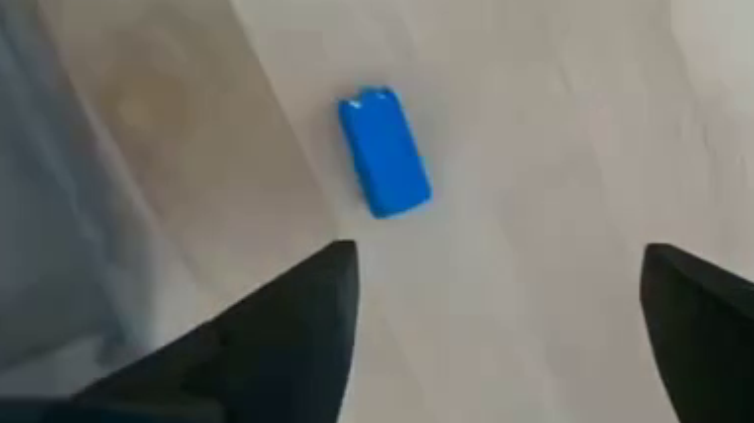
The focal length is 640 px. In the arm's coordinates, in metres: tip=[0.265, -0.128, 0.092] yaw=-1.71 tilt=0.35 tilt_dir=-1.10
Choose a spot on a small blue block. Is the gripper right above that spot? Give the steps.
Small blue block: pixel (382, 153)
Spot straight below the gripper: (393, 174)
Offset right in the image ≈ -0.003 m
Offset up in the image ≈ 0.007 m
Image right, in the arm's axes = (cos(yaw), sin(yaw)) = (cos(-1.71), sin(-1.71)) = (-0.139, -0.990)
Image up, in the arm's axes = (-sin(yaw), cos(yaw)) = (0.990, -0.139)
Move = offset right × image right + offset up × image up = -0.003 × (-0.139, -0.990) + 0.007 × (0.990, -0.139) = (0.007, 0.002) m
New position = tip + move = (0.265, -0.128) + (0.007, 0.002) = (0.272, -0.126) m
Distance to move = √(0.007² + 0.002²) = 0.007 m
Lined up (within 0.02 m)? 0.007 < 0.02, so yes
